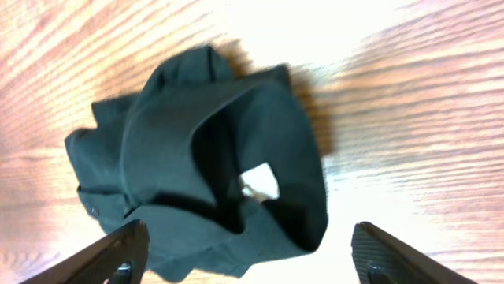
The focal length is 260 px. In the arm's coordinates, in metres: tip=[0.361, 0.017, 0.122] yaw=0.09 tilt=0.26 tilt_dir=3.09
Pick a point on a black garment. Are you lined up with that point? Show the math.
Black garment: at (230, 233)
Spot straight below the gripper: (284, 142)
Error right in the picture ≈ -0.029 m
Error up in the picture ≈ -0.059 m
Picture right, in the arm's axes = (cos(yaw), sin(yaw)) = (cos(0.09), sin(0.09)) = (0.996, 0.090)
Picture up, in the arm's axes = (-sin(yaw), cos(yaw)) = (-0.090, 0.996)
Move = error right × picture right + error up × picture up = -0.029 × (0.996, 0.090) + (-0.059) × (-0.090, 0.996) = (-0.024, -0.061) m
New position = tip + move = (0.361, 0.017) + (-0.024, -0.061) = (0.337, -0.044) m
Distance to move = √((-0.024)² + (-0.061)²) = 0.066 m
Lined up (within 0.02 m)? 0.066 ≥ 0.02, so no
